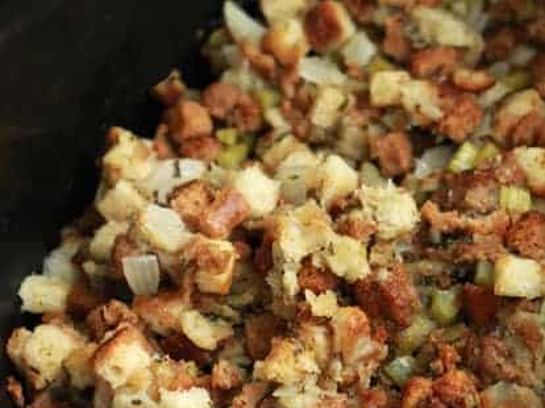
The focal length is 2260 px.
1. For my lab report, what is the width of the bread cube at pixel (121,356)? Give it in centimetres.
Around 1.7 centimetres.
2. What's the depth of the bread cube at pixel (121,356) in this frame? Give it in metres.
Around 0.626 metres.
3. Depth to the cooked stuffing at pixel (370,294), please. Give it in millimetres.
Around 637 millimetres.
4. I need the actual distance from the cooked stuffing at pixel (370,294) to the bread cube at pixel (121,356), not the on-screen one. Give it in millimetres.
Around 72 millimetres.
